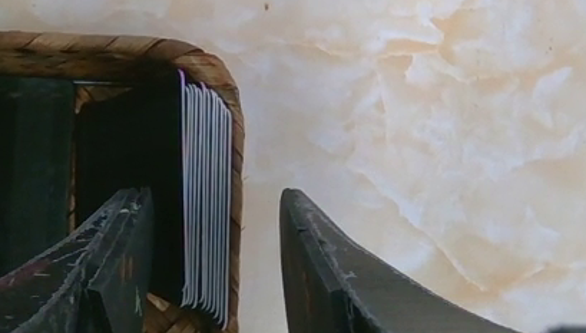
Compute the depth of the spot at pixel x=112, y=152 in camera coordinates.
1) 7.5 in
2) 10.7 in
1
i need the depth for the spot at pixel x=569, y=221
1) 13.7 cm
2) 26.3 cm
2
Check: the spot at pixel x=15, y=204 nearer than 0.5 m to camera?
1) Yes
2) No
1
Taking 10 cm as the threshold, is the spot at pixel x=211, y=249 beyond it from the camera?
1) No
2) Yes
2
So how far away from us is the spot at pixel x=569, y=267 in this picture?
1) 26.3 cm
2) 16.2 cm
1
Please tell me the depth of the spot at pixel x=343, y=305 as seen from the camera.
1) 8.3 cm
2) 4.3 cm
1
